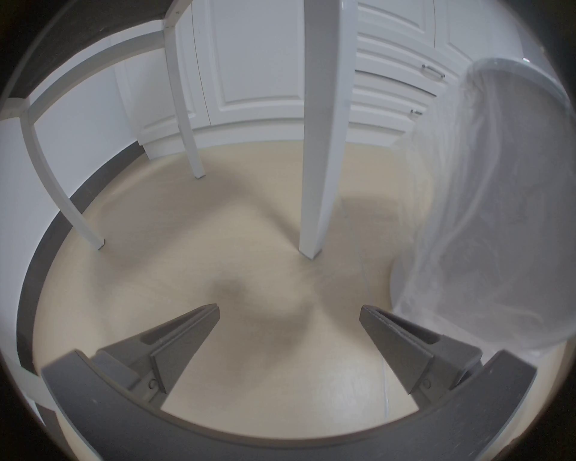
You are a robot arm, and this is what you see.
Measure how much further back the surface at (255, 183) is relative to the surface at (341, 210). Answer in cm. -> 6.4
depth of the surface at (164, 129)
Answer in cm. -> 45.9
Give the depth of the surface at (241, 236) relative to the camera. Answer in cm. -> 24.2
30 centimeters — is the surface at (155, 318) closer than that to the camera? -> Yes.
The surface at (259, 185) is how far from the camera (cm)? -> 33.8
